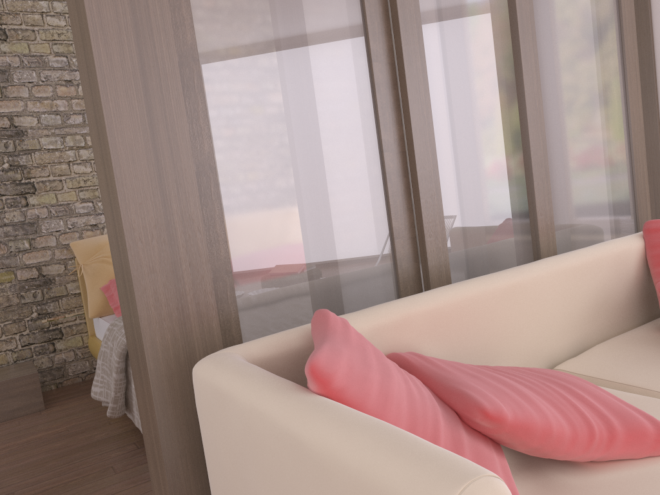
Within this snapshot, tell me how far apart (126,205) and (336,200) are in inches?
27.3

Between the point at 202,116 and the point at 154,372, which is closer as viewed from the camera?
the point at 154,372

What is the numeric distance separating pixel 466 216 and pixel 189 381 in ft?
3.81

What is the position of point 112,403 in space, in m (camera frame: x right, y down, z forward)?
(-1.03, 0.73, 2.70)

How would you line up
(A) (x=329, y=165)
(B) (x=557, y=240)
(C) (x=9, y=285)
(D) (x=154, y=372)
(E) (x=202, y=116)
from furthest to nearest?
(C) (x=9, y=285), (B) (x=557, y=240), (A) (x=329, y=165), (E) (x=202, y=116), (D) (x=154, y=372)

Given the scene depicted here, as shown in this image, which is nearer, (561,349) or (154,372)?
(154,372)

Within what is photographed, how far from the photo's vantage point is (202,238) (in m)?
1.48

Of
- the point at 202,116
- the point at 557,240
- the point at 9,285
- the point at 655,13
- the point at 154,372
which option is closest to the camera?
the point at 154,372

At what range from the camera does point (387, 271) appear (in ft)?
6.43

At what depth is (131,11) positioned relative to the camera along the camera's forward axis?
1382mm

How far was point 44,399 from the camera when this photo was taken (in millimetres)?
3680

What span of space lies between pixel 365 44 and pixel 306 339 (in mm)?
1043

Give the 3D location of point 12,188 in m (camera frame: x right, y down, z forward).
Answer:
(-2.08, -0.39, 3.75)

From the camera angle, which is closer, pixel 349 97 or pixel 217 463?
pixel 217 463

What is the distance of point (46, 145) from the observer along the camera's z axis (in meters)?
3.86

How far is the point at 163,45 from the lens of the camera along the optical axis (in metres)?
1.42

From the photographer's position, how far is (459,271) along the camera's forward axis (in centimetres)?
208

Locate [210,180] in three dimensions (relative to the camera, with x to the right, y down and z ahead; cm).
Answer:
(-34, -19, 161)

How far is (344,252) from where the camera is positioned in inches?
73.4

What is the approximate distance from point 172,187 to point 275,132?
0.42 meters

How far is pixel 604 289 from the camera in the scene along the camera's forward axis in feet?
6.68

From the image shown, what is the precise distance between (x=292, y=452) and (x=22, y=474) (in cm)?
228

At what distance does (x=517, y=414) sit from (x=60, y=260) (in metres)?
3.57
